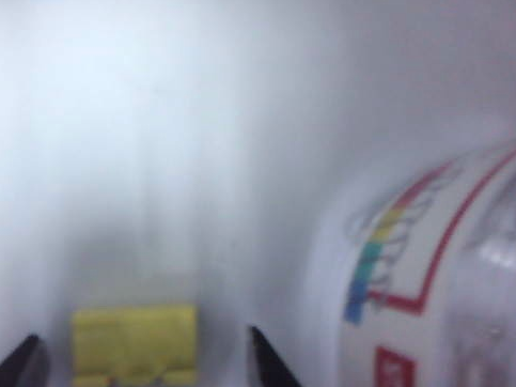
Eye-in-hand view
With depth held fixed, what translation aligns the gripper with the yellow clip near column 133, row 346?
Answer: Slide 0.003 m left and 0.003 m down.
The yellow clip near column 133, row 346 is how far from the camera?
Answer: I'd say 0.098 m.
